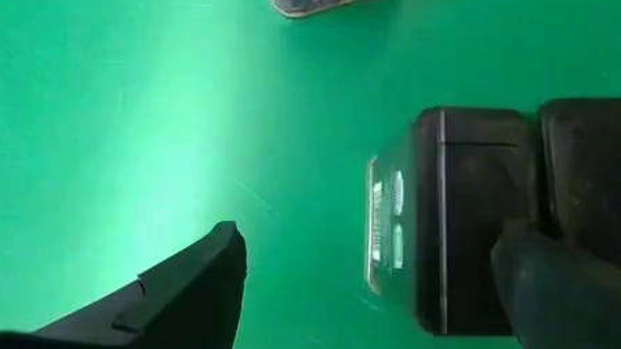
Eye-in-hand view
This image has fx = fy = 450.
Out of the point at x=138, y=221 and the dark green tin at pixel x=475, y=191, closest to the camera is the dark green tin at pixel x=475, y=191.
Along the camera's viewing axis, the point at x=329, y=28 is 0.201 m out.
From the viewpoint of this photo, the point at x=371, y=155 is 0.195 m away.
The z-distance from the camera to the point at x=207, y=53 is 0.198 m.
